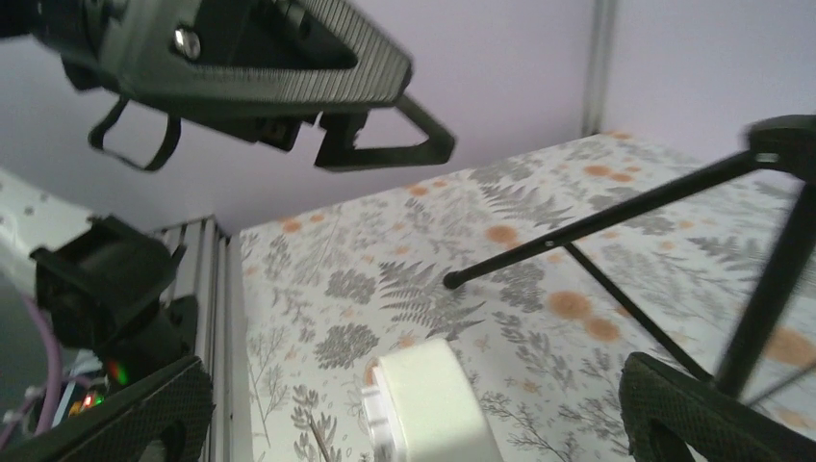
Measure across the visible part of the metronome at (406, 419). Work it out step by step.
Real size ≈ 3.3 cm
Edge pixels: (369, 431), (475, 397)
Size in the image = sqrt((475 - 369)^2 + (431 - 397)^2) = 111 px
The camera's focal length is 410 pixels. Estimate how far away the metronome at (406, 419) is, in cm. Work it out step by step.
Distance from the camera = focal length * real size / size in the image = 410 * 3.3 / 111 = 12.2 cm
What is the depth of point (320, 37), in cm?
12.7
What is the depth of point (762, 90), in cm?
54.2
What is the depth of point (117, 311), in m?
0.311
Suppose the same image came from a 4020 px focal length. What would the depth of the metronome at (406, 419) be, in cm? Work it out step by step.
Distance from the camera = focal length * real size / size in the image = 4020 * 3.3 / 111 = 119.5 cm
